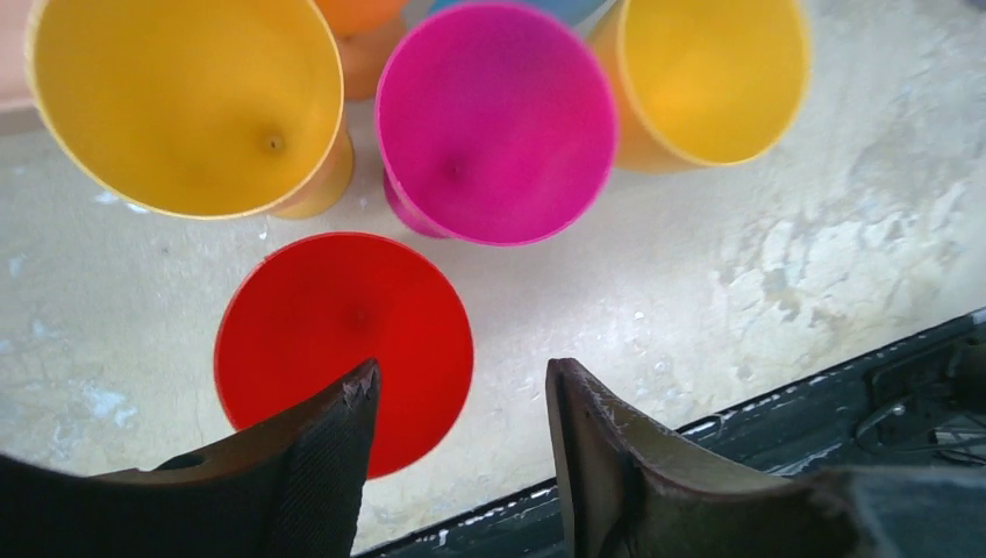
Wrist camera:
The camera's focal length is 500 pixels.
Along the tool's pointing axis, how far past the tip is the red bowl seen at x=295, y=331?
0.040 m forward.
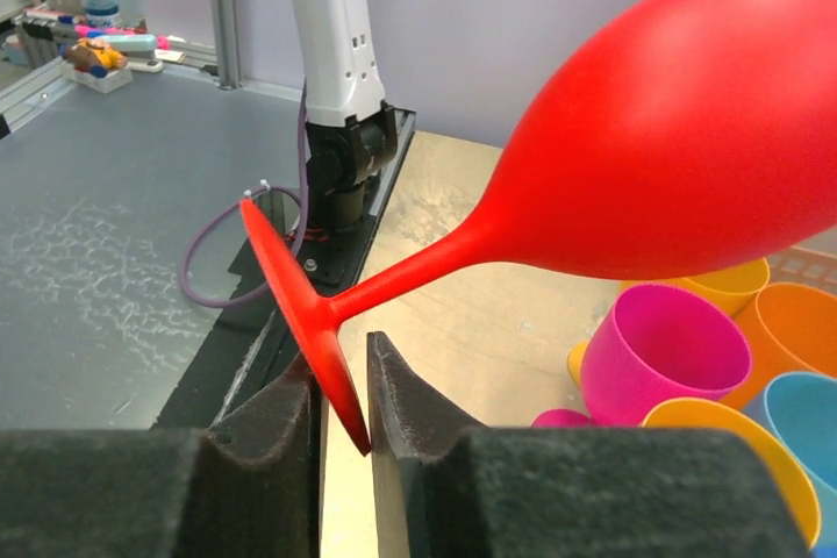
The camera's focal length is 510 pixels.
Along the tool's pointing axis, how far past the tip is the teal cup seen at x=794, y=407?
0.051 m forward.
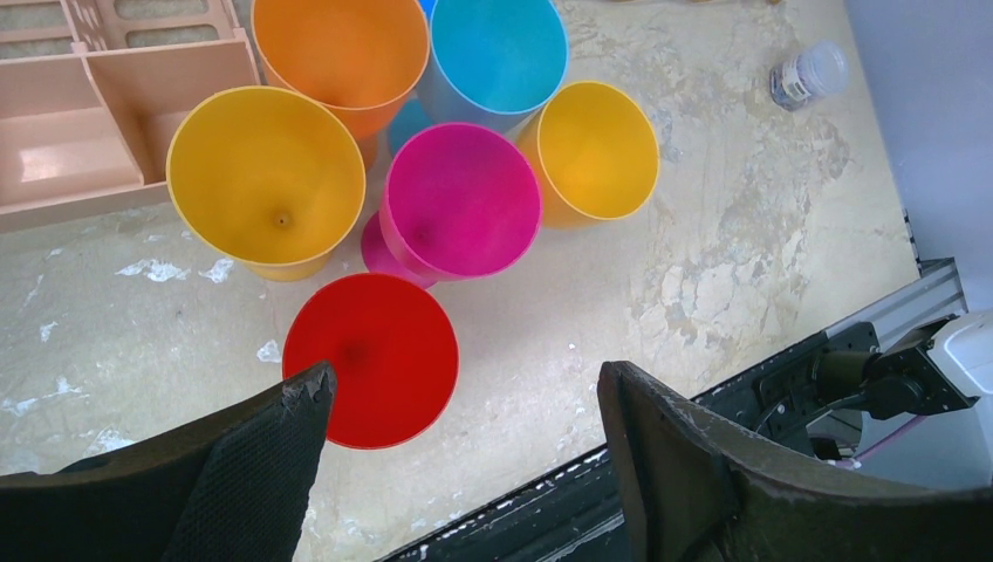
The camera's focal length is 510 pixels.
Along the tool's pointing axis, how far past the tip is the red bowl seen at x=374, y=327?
0.103 m forward.
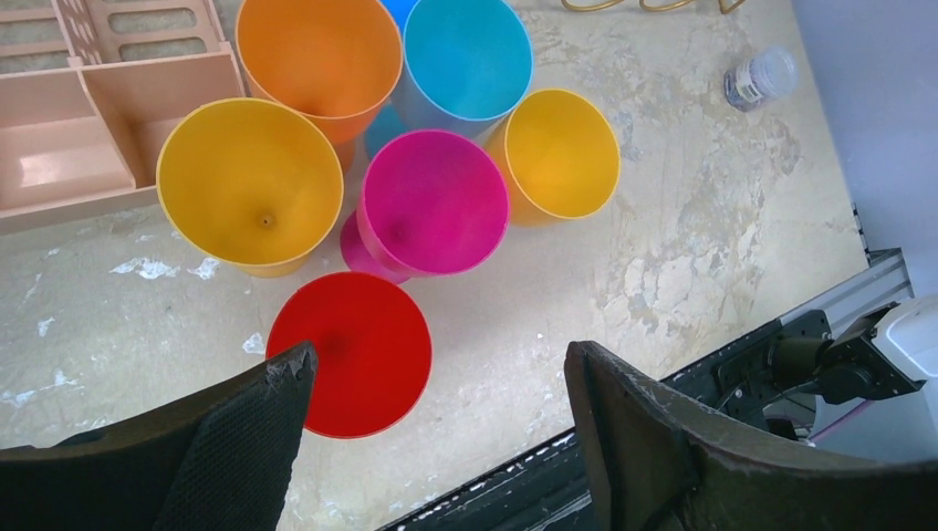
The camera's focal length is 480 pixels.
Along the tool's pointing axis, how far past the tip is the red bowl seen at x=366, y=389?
0.050 m forward.
